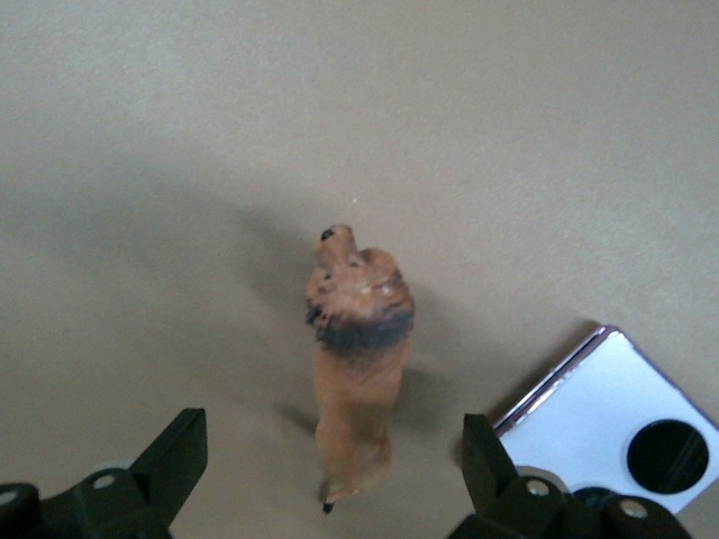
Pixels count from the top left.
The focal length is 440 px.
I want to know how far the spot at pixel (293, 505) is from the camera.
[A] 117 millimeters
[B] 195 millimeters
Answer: B
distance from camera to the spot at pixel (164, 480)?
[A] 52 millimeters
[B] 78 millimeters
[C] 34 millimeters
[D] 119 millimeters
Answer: D
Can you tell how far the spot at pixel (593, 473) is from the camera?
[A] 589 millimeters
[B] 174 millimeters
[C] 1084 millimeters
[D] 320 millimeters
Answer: B
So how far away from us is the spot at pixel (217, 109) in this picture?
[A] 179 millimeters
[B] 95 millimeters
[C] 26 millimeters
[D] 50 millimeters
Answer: A
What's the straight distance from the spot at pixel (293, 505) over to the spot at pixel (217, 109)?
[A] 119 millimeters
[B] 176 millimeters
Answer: B
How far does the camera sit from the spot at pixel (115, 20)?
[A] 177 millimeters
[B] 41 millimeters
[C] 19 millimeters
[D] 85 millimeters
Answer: A
